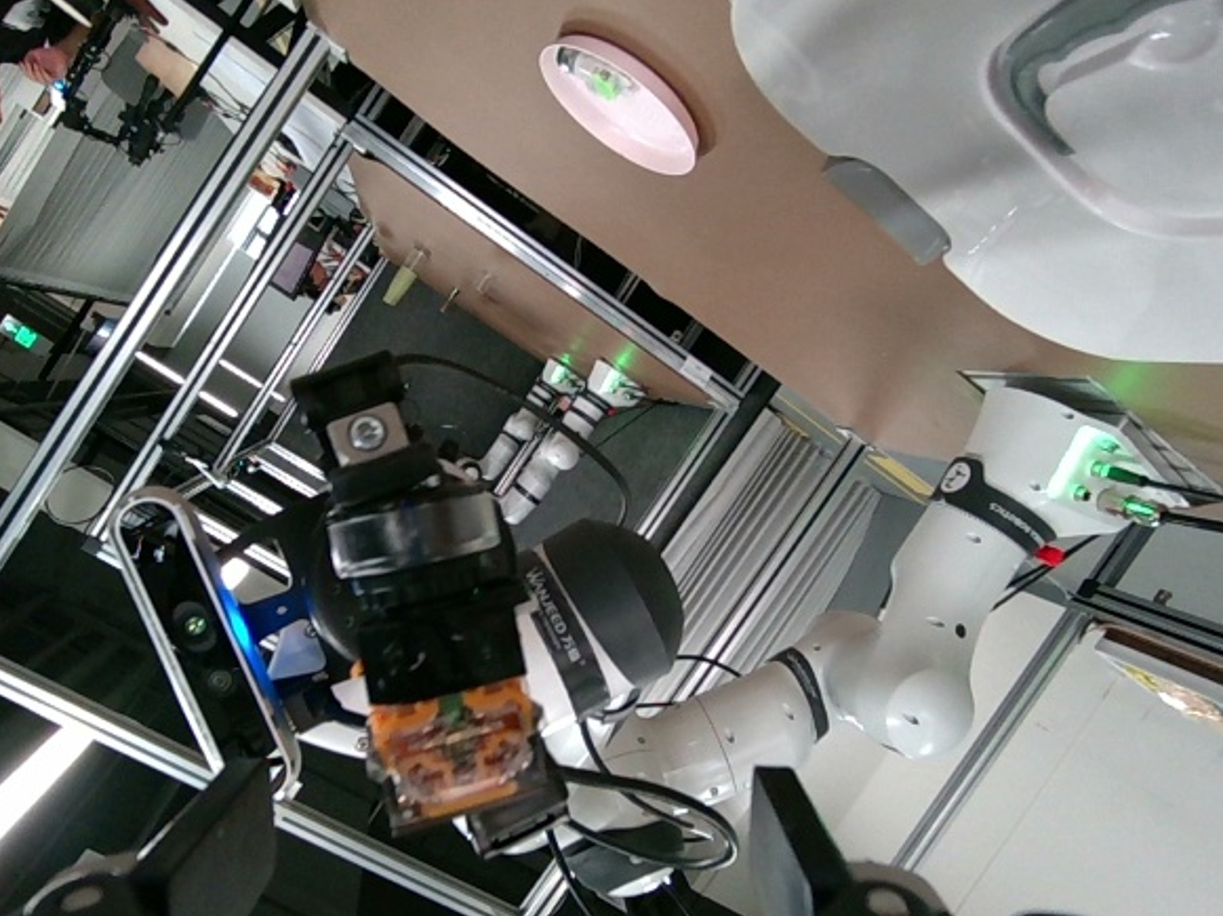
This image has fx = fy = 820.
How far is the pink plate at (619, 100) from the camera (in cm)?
78.9
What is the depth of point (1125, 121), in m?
0.23
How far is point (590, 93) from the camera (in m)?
0.81
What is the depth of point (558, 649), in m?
0.44
